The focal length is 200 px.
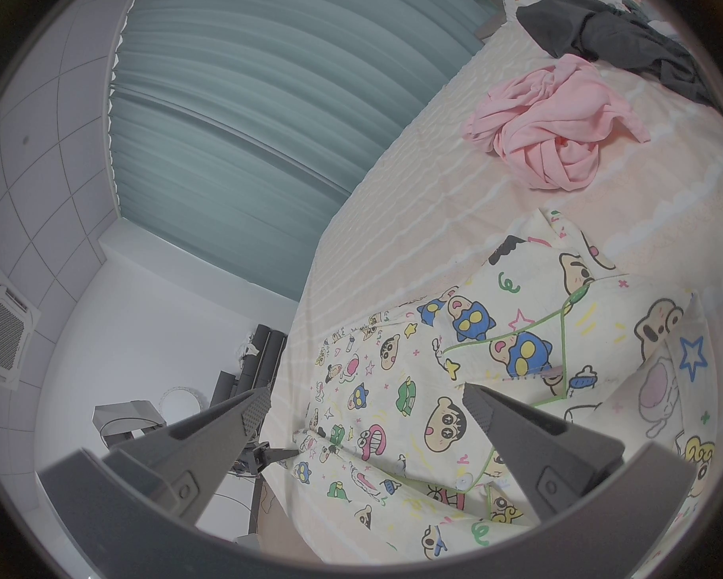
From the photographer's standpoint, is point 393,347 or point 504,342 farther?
point 393,347

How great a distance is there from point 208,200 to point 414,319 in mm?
2006

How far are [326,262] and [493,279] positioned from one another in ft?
2.789

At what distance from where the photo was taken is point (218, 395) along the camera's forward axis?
5.395 feet

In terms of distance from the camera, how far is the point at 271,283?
2295 millimetres

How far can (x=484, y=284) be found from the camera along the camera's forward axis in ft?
0.596

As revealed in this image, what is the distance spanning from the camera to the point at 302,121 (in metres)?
1.016

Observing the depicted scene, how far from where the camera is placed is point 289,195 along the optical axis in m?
1.433

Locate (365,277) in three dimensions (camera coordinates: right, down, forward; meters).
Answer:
(0.011, -0.030, 0.495)

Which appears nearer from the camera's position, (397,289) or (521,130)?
(521,130)

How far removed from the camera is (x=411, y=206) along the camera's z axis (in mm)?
440

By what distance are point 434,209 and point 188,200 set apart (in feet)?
6.981

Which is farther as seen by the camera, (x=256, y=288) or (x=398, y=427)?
(x=256, y=288)

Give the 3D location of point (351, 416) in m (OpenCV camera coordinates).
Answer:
(-0.017, 0.207, 0.303)

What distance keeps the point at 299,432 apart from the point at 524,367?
457mm

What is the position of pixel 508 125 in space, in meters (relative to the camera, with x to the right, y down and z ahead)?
(0.175, -0.195, 0.170)

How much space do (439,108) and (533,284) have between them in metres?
0.777

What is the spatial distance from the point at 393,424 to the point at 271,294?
2472mm

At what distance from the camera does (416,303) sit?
10.54 inches

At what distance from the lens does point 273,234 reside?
1732 mm

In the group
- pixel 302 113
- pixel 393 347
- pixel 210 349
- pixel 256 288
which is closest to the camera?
pixel 393 347

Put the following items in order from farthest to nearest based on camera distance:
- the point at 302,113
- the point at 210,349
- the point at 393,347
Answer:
the point at 210,349 > the point at 302,113 > the point at 393,347

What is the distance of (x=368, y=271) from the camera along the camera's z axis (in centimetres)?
49.4
